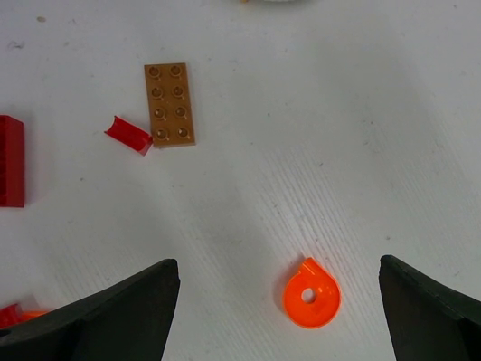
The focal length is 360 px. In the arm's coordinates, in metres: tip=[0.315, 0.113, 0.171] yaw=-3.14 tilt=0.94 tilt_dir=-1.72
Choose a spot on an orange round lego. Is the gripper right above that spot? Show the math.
Orange round lego: at (312, 298)
Where the gripper would land: (250, 252)
Error right in the image ~ 0.049 m
Error up in the image ~ -0.037 m
Image right, in the arm's axes = (cos(yaw), sin(yaw)) = (cos(-3.14), sin(-3.14)) = (-1.000, -0.002)
Image up, in the arm's axes = (-sin(yaw), cos(yaw)) = (0.002, -1.000)
Move = error right * image right + error up * image up = 0.049 * (-1.000, -0.002) + (-0.037) * (0.002, -1.000) = (-0.049, 0.037) m
Target = tip + move = (0.315, 0.113) + (-0.049, 0.037) = (0.266, 0.150) m
Length of the move = sqrt((-0.049)**2 + 0.037**2) = 0.061 m
Lined up (within 0.02 m)? 0.061 >= 0.02, so no
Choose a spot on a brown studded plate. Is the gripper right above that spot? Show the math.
Brown studded plate: at (167, 83)
Where the gripper would land: (250, 252)
Error right in the image ~ -0.064 m
Error up in the image ~ 0.131 m
Image right, in the arm's axes = (cos(yaw), sin(yaw)) = (cos(-3.14), sin(-3.14)) = (-1.000, -0.002)
Image up, in the arm's axes = (-sin(yaw), cos(yaw)) = (0.002, -1.000)
Move = error right * image right + error up * image up = -0.064 * (-1.000, -0.002) + 0.131 * (0.002, -1.000) = (0.064, -0.131) m
Target = tip + move = (0.315, 0.113) + (0.064, -0.131) = (0.379, -0.018) m
Length of the move = sqrt(0.064**2 + (-0.131)**2) = 0.146 m
Lined up (within 0.02 m)? 0.146 >= 0.02, so no
